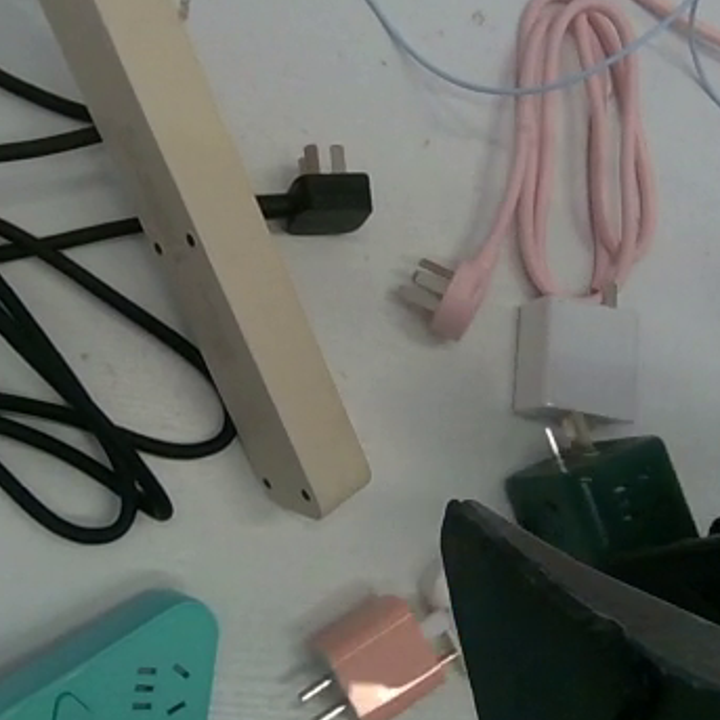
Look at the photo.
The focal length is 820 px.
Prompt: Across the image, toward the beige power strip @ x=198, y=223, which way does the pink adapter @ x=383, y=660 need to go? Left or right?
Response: Left

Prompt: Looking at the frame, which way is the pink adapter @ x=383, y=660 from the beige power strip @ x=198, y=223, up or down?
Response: Down

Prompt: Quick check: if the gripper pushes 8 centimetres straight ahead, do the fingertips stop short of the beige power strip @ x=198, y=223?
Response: Yes

